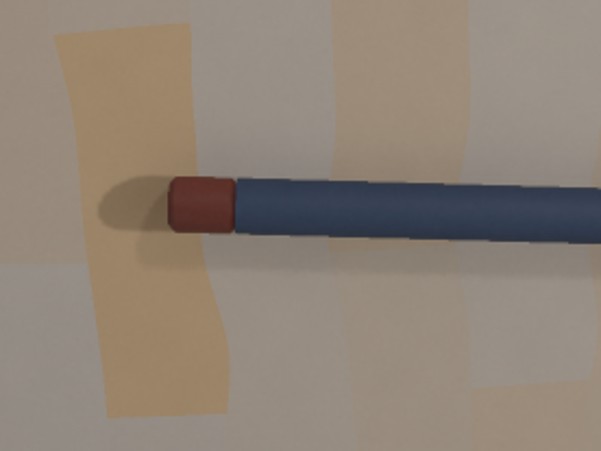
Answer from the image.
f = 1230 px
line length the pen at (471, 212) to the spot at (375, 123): 2.1 centimeters
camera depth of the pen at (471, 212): 19.6 centimeters
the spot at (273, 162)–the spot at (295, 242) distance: 1.5 centimeters
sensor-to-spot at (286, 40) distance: 19.5 centimeters
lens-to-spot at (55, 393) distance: 21.9 centimeters
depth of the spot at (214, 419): 22.1 centimeters
